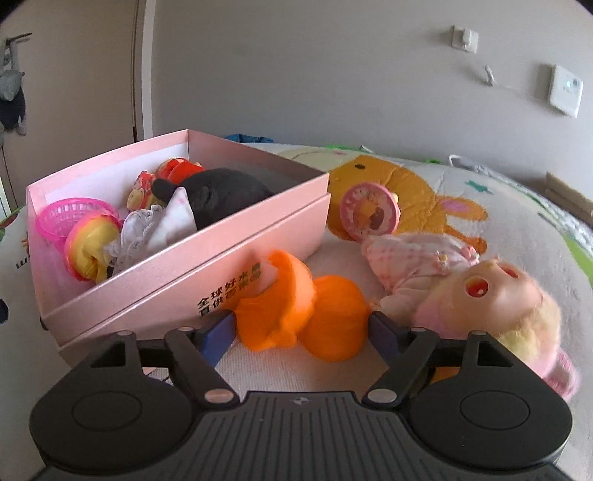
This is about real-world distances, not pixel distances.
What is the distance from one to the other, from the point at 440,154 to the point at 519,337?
92.7cm

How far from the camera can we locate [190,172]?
217mm

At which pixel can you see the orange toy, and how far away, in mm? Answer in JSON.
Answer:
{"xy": [297, 307], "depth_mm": 133}

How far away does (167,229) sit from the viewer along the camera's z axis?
0.420 feet

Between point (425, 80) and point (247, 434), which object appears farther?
point (425, 80)

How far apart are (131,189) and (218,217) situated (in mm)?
174

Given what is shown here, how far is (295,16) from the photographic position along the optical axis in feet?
2.448

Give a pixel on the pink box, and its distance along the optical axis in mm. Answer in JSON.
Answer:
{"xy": [178, 266], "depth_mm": 117}

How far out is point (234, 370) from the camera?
139 millimetres

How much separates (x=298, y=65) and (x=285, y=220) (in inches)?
37.99

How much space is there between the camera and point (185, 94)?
3.660 feet

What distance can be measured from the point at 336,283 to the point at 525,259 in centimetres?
22.2

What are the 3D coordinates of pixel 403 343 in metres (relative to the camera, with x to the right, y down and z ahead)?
(0.037, 0.033, 0.093)

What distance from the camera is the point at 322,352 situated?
0.141 meters

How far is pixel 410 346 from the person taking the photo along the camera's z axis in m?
0.078

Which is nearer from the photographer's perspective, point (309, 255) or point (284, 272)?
point (284, 272)

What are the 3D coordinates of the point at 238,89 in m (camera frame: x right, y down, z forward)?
(-0.260, -0.680, 1.011)

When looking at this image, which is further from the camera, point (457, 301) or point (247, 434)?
point (457, 301)

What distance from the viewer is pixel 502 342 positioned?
0.308 feet

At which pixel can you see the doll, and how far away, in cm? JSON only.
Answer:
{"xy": [463, 278], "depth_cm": 12.9}
